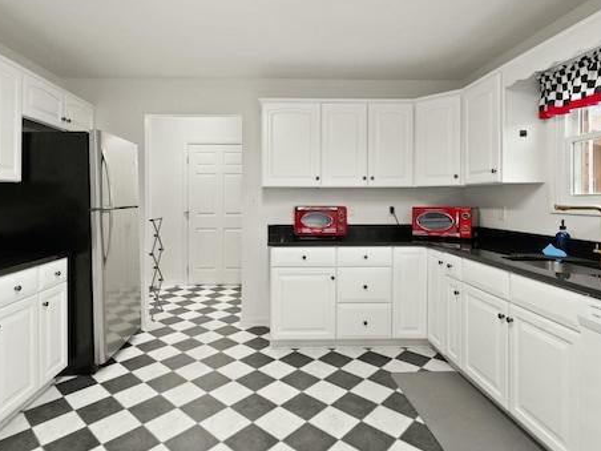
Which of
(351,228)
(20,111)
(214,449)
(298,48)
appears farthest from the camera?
(351,228)

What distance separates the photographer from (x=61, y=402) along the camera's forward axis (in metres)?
2.12

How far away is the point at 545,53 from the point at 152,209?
4.46m

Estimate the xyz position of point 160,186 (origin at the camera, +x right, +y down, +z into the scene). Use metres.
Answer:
(-1.99, -0.56, 4.67)

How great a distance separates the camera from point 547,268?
1.99 meters

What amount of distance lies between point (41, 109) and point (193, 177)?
94.4 inches

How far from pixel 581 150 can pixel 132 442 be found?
319cm

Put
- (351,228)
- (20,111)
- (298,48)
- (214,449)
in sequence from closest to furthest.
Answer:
1. (214,449)
2. (20,111)
3. (298,48)
4. (351,228)

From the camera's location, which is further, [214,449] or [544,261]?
[544,261]

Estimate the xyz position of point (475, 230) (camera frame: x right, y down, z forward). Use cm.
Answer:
(161, 3, 329)

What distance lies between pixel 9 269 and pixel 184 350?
58.4 inches

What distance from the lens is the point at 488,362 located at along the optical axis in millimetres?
2159

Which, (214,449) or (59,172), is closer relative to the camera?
(214,449)

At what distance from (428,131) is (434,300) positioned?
1.47 m

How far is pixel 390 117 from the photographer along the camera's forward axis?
3148 mm

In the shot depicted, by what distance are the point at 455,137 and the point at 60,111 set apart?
330cm

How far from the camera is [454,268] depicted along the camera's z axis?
2.55 metres

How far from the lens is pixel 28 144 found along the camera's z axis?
2.29 meters

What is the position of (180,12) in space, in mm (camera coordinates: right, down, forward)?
(-777, -1371, 2058)

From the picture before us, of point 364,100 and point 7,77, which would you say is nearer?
point 7,77

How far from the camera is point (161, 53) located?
8.73 feet

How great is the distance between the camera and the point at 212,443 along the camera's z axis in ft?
5.99

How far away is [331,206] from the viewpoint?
3.27 m
